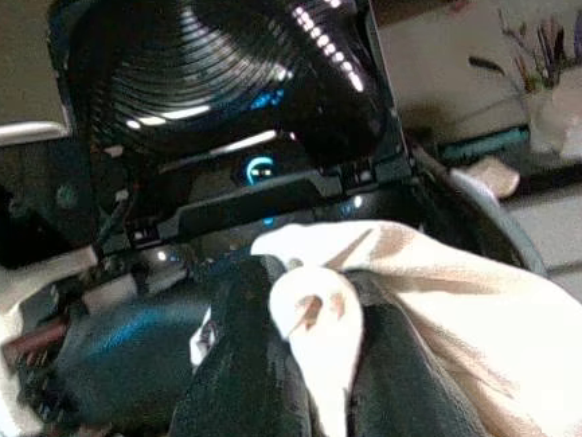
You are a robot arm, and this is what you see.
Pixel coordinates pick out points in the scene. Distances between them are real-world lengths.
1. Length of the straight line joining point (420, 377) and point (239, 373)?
21 mm
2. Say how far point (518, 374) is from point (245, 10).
709 mm
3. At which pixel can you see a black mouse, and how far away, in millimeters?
This image doesn't seem to have a black mouse in it.
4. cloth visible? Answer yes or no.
Yes
